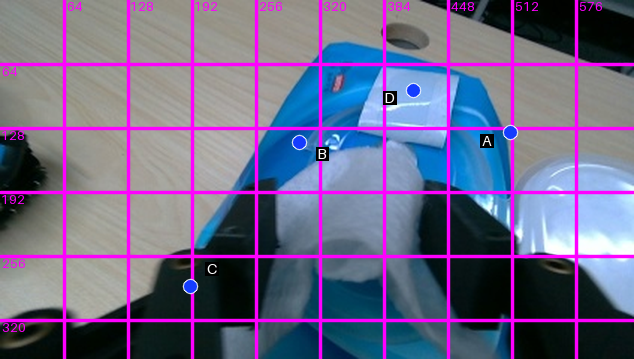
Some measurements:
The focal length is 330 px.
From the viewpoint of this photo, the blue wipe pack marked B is 14.8 centimeters away.
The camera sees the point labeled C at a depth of 5.7 centimeters.
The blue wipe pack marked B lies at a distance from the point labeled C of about 9.8 centimeters.
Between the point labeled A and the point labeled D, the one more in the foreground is the point labeled D.
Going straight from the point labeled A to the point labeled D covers 15.7 centimeters.
